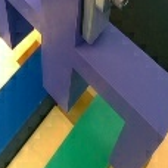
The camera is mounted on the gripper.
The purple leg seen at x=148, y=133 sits 13.5 cm from the camera.
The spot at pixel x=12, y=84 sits 21.8 cm from the camera.
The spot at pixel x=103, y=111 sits 21.5 cm from the camera.
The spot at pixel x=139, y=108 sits 13.2 cm from the camera.
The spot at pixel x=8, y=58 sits 26.2 cm from the camera.
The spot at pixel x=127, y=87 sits 13.6 cm from the camera.
